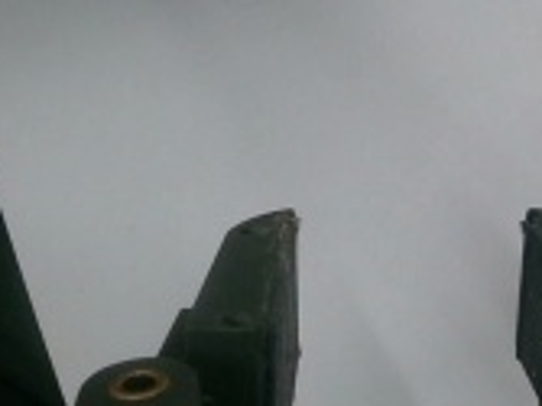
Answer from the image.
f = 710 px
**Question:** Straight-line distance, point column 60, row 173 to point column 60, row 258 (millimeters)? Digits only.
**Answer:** 35

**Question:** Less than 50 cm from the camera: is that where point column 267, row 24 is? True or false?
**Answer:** True.

